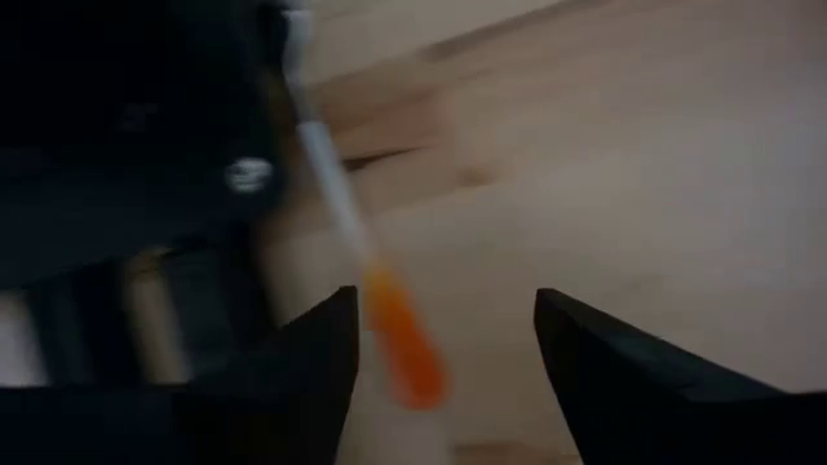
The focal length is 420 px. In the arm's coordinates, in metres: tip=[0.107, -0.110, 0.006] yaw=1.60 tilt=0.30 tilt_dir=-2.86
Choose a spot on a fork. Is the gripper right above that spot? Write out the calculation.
Fork: pixel (387, 328)
Spot straight below the gripper: (455, 285)
Offset right in the picture ~ -0.023 m
Offset up in the picture ~ -0.015 m
Picture right, in the arm's axes = (cos(yaw), sin(yaw)) = (cos(1.60), sin(1.60)) = (-0.029, 1.000)
Picture up, in the arm's axes = (-sin(yaw), cos(yaw)) = (-1.000, -0.029)
Move = offset right * picture right + offset up * picture up = -0.023 * (-0.029, 1.000) + (-0.015) * (-1.000, -0.029) = (0.016, -0.023) m
Goal = tip + move = (0.107, -0.110) + (0.016, -0.023) = (0.123, -0.133) m
Distance to move = sqrt(0.016**2 + (-0.023)**2) = 0.028 m
Lined up (within 0.02 m)? 0.028 >= 0.02, so no
